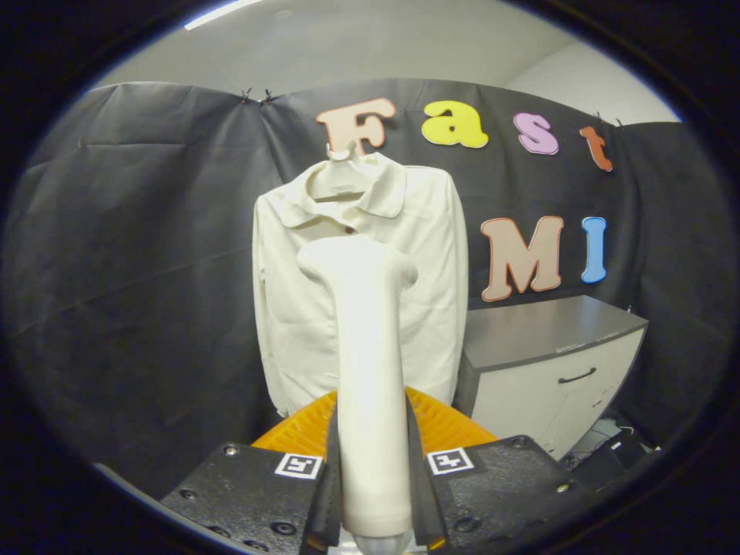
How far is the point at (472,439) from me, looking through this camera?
About 7.3 cm.
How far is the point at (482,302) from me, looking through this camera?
About 82.5 cm.
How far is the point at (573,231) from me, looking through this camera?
About 74.1 cm.
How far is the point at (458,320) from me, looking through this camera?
About 45.2 cm.
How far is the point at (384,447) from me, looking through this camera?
About 7.9 cm.
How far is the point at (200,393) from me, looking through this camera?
About 45.8 cm.
